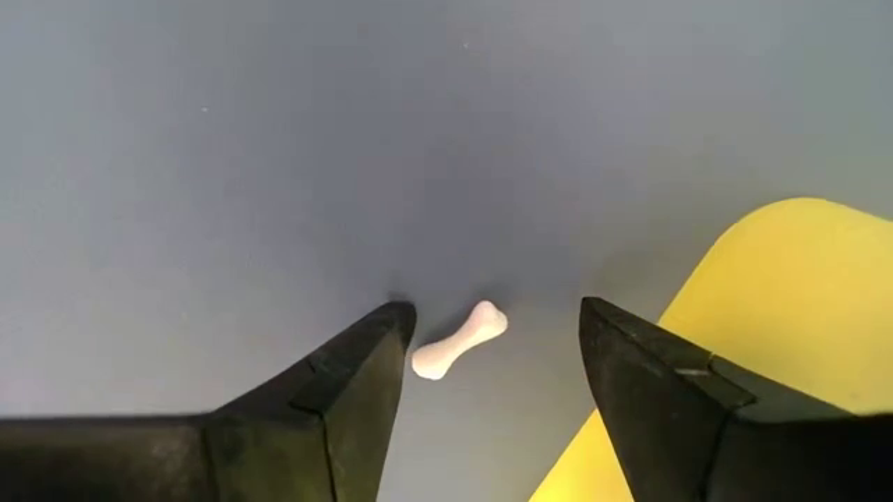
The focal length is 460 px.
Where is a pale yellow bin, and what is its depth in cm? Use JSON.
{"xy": [783, 304], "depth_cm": 9.2}
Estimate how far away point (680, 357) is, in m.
0.077
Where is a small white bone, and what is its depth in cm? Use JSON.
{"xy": [484, 325], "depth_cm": 10.1}
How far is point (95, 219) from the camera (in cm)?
8.2
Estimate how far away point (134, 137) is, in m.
0.076
